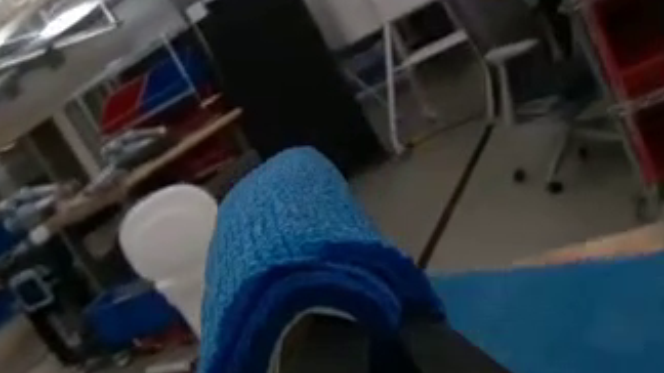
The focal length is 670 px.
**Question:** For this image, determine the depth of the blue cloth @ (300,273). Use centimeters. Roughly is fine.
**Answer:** 9 centimeters.

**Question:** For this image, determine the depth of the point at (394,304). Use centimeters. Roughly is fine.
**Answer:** 9 centimeters.

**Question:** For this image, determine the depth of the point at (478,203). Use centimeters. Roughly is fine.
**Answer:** 332 centimeters.

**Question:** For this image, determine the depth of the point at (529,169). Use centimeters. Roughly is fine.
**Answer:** 340 centimeters.

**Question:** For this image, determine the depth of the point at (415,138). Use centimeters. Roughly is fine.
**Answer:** 517 centimeters.

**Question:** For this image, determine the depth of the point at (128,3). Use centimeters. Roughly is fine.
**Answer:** 595 centimeters.

